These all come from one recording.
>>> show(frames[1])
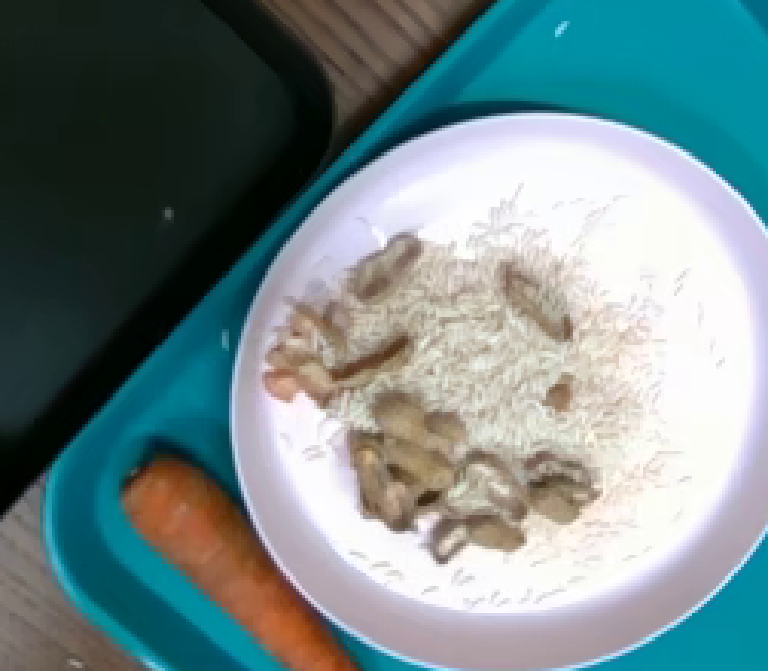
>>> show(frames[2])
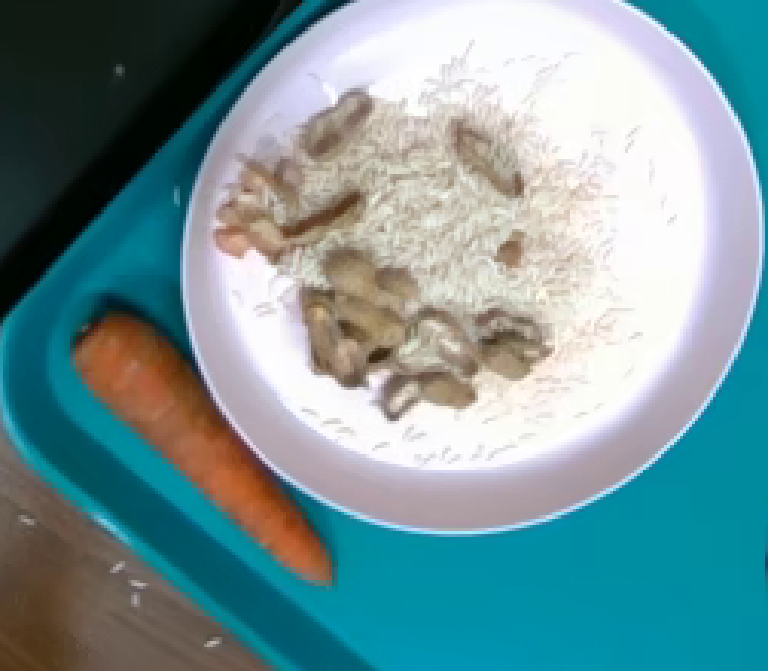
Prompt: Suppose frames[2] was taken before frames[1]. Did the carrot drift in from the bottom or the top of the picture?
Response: The top.

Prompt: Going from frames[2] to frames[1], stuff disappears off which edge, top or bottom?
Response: Bottom.

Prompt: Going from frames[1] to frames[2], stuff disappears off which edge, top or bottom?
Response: Top.

